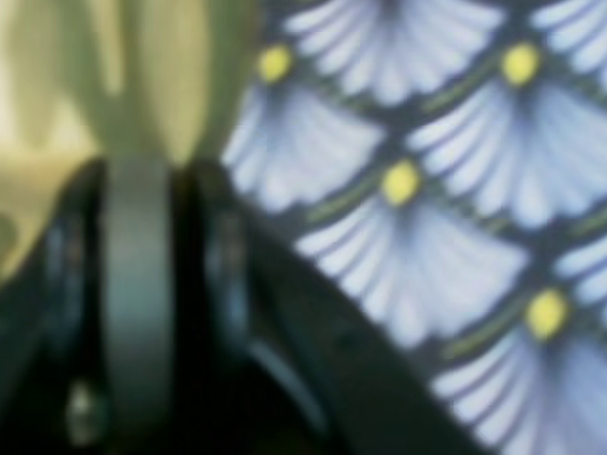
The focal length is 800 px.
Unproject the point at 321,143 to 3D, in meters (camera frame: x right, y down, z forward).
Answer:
(0.002, -0.013, 0.125)

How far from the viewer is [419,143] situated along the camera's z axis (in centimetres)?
12.6

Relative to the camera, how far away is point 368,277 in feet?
0.387

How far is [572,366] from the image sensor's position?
117 millimetres

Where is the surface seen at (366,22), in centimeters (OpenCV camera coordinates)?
(0.9, -3.2, 13.3)

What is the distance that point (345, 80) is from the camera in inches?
5.07

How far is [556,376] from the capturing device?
11.6 centimetres

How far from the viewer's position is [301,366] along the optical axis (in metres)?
0.081

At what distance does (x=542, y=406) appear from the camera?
0.376 feet

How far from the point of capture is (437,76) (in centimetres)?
13.1

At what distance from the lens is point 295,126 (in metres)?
0.125
